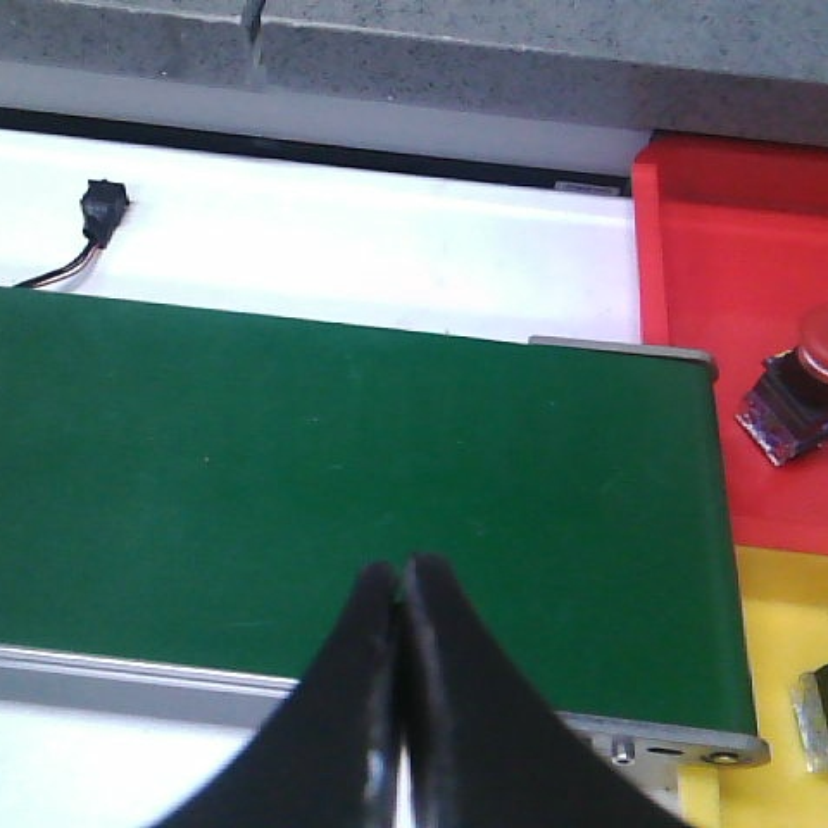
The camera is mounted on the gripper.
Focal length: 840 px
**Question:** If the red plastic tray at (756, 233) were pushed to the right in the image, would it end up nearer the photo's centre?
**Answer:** no

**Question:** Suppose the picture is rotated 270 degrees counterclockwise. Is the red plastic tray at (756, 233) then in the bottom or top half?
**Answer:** bottom

